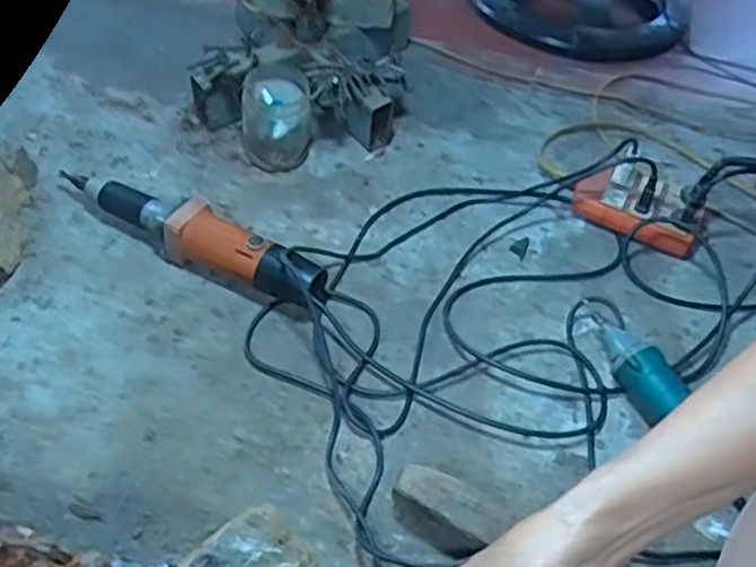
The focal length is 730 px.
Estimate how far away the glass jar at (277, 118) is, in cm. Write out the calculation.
Edges: (277, 64), (277, 172)
True size: about 15.6 cm
Size in pixels = 172 - 64 = 108 px
Depth = focal length * true size / size in pixels = 730 * 15.6 / 108 = 105.4 cm
